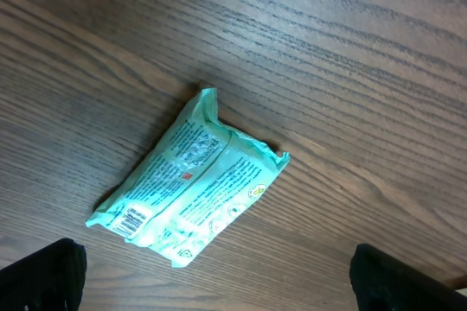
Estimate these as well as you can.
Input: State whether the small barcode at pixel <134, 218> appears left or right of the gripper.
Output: Left
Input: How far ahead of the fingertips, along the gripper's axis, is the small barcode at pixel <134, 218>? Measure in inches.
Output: 3.1 inches
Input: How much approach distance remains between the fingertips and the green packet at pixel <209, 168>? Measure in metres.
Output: 0.074 metres
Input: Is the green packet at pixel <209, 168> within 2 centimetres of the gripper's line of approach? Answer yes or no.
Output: Yes
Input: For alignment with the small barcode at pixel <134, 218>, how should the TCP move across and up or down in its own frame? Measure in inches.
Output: Left by 2.1 inches, then down by 1.8 inches
